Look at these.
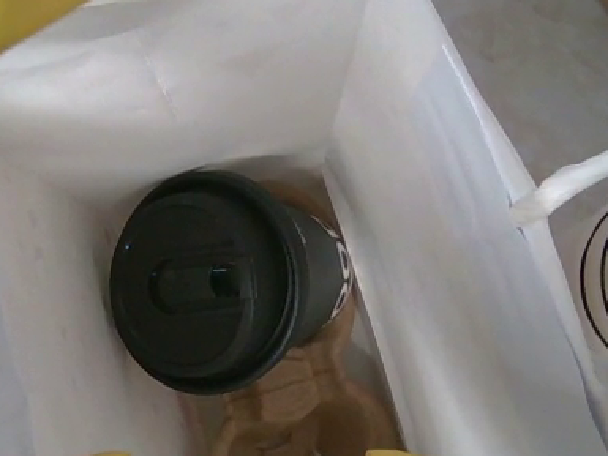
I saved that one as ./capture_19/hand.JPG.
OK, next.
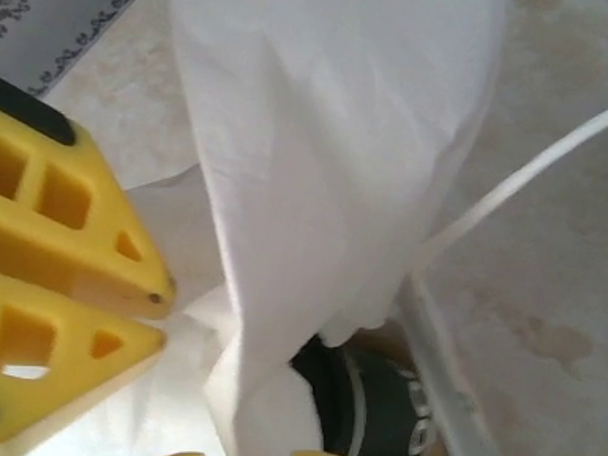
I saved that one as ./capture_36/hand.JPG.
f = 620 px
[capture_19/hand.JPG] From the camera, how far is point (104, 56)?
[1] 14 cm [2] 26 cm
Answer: [1]
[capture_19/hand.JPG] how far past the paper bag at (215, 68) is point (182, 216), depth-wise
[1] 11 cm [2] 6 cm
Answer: [2]
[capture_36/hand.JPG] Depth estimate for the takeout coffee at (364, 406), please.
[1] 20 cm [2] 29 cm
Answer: [2]
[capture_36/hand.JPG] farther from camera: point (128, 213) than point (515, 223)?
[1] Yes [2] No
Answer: [2]
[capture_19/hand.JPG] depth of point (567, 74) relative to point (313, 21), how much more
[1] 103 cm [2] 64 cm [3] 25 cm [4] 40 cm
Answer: [3]
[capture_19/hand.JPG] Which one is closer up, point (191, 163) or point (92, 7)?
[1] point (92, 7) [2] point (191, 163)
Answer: [1]
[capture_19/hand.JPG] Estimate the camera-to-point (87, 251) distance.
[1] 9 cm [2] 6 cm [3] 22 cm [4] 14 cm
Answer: [3]
